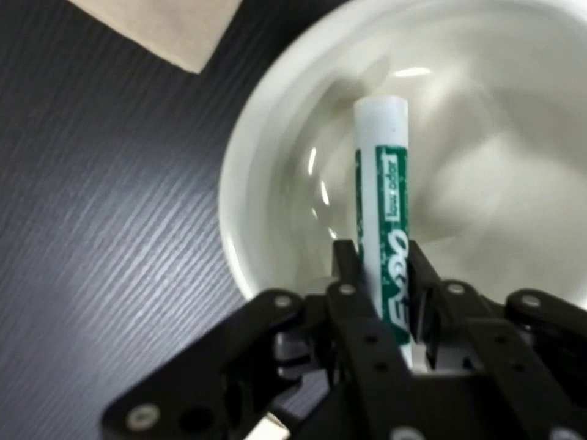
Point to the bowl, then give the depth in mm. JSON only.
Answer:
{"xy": [545, 244], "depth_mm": 173}

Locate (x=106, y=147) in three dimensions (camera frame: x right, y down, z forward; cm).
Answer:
(-7.3, -2.8, 17.6)

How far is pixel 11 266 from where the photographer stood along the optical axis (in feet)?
0.656

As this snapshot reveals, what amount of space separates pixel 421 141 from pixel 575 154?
52 mm

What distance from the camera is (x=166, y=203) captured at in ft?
0.617

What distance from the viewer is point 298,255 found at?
186 millimetres

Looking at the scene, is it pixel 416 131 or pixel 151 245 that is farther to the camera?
pixel 151 245

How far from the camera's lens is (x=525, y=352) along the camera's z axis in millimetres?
93

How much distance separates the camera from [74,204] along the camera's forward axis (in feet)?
0.614

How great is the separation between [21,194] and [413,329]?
0.162 meters

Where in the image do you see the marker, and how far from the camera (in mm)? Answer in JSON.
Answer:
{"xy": [381, 176], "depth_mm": 154}

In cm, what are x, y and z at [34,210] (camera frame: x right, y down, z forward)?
(-10.8, -0.4, 18.8)

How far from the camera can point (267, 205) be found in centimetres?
16.8

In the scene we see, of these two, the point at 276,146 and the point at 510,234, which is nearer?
the point at 276,146

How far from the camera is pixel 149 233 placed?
0.638 feet

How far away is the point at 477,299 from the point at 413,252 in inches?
1.35

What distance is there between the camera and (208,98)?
0.553ft

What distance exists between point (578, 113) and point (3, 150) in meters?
0.207

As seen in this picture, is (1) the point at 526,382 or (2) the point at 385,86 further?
(2) the point at 385,86
